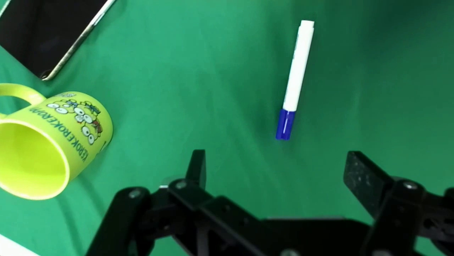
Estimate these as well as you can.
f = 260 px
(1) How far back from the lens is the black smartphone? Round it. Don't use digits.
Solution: Twenty-eight centimetres
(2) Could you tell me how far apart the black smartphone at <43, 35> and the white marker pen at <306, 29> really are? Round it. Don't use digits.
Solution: Twenty-eight centimetres
